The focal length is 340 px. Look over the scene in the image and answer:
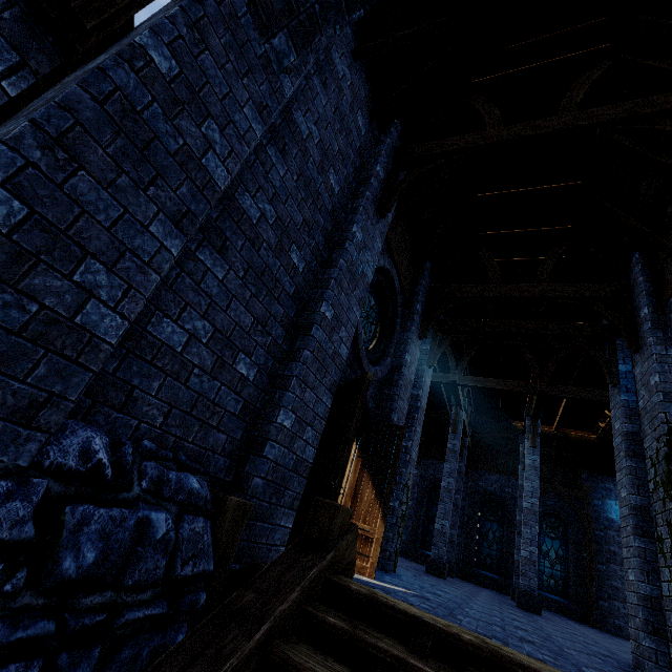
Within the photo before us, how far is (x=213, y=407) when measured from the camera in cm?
316

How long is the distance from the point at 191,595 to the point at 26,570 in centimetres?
124

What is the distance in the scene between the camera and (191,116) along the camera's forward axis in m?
2.44

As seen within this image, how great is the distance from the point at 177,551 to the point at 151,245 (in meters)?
2.11

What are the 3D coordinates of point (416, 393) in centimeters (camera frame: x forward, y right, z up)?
(956, 229, -163)

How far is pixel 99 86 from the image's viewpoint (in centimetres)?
191

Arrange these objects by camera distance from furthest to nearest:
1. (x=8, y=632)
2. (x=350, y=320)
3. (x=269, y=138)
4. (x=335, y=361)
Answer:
(x=350, y=320) → (x=335, y=361) → (x=269, y=138) → (x=8, y=632)

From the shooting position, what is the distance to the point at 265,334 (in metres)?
3.76

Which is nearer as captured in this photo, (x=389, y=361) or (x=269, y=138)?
(x=269, y=138)

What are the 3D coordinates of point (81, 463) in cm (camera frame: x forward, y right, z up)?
(198, -150, -75)

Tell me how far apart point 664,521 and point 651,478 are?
768mm

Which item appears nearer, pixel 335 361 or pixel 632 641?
pixel 335 361

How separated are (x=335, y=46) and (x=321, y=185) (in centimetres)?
202

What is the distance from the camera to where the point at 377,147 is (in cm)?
606

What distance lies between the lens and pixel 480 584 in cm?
1789

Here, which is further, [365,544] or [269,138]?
[365,544]

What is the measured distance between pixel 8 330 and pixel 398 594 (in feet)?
18.7

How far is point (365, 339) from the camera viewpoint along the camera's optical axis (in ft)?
23.6

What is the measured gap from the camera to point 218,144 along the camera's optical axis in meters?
2.68

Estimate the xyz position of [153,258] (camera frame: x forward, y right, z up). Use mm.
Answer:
(2250, -1220, 517)

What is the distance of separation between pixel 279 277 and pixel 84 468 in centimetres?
258

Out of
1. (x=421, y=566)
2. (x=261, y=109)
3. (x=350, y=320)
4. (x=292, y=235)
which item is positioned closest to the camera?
(x=261, y=109)

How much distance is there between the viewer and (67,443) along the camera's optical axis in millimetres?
1951
